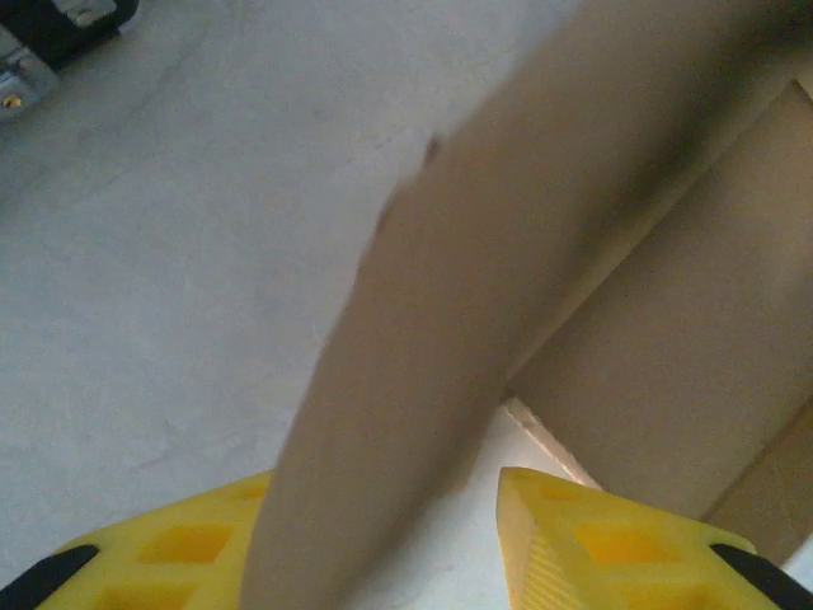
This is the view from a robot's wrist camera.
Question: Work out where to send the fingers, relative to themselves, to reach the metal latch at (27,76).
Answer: Left 112 millimeters, up 69 millimeters and forward 96 millimeters

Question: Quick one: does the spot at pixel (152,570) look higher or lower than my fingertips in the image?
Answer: Lower

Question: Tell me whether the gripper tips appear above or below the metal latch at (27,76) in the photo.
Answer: Below

